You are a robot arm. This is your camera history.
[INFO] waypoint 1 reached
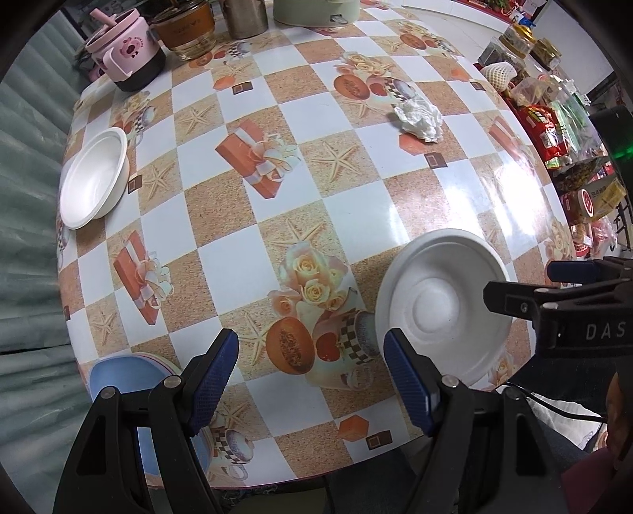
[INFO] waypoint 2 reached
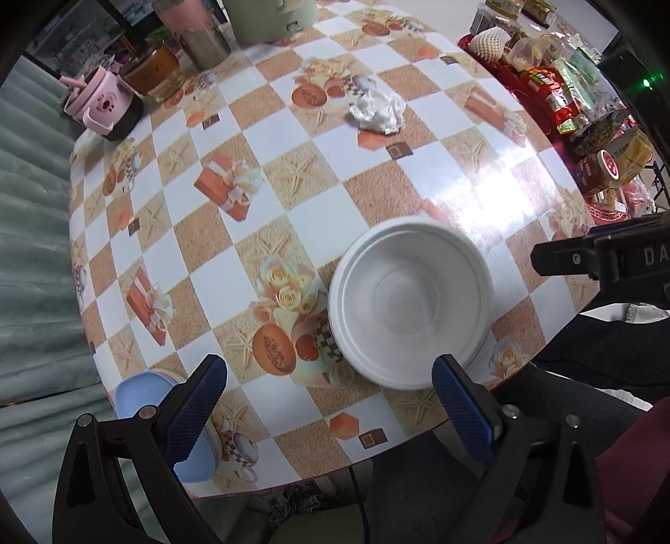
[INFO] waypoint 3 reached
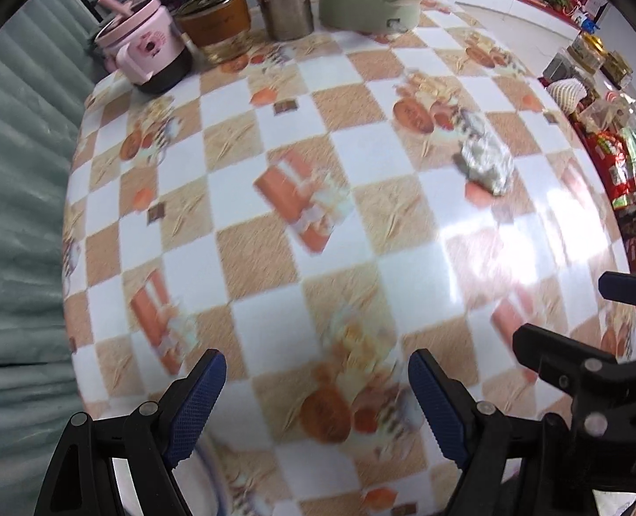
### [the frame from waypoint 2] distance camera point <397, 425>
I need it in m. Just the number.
0.225

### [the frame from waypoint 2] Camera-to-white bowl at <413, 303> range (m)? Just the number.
0.231

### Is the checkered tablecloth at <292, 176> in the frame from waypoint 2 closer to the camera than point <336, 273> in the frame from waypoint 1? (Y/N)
N

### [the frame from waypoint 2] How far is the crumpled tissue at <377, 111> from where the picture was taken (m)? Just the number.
0.226

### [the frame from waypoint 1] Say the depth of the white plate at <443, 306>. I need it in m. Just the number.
0.209

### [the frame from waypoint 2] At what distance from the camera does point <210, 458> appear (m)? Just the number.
0.213

